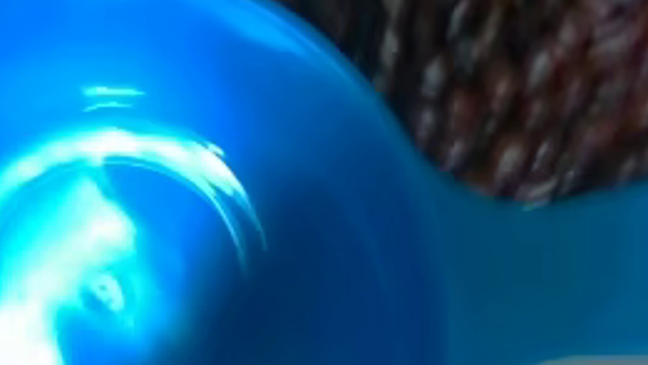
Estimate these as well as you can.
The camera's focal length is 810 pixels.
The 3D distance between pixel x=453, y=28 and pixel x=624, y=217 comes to 0.042 metres.
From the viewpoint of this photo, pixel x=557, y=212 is 0.148 metres away.
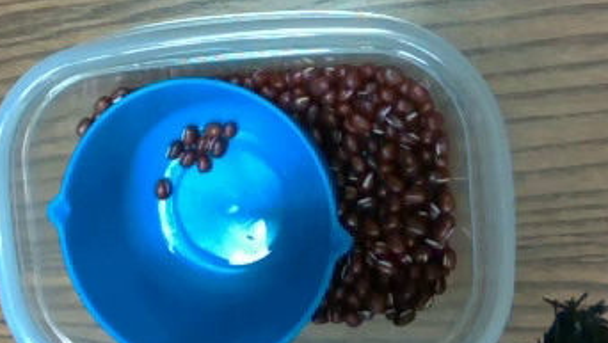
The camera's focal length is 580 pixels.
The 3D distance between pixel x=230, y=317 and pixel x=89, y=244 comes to 0.052 metres.
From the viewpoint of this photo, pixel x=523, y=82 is 0.230 metres away.
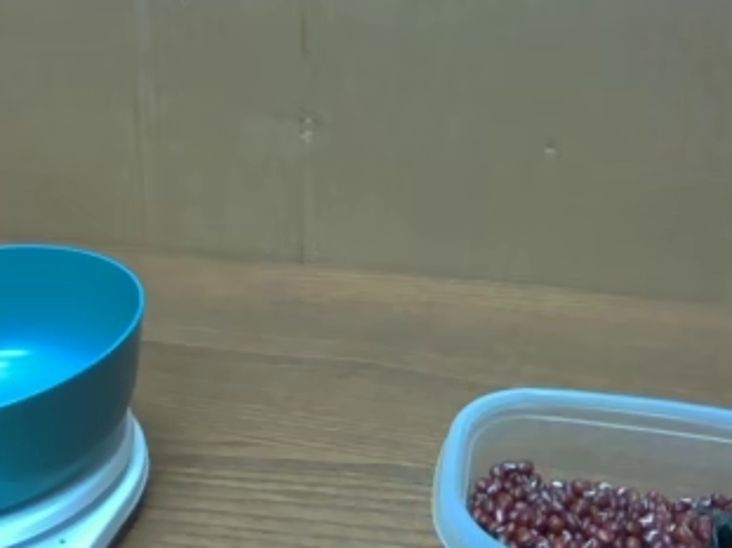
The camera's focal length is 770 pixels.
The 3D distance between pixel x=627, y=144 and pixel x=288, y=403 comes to 0.315 metres.
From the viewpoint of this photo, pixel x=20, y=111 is 0.658 metres away.
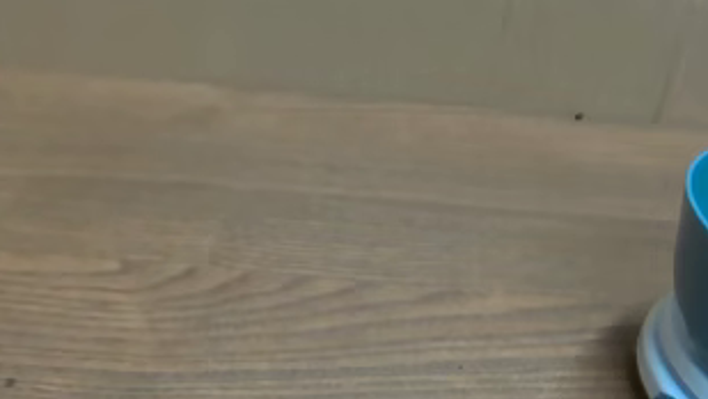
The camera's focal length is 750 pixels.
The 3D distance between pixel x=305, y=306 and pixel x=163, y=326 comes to 0.072 metres.
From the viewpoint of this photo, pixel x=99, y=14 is 0.570 metres away.
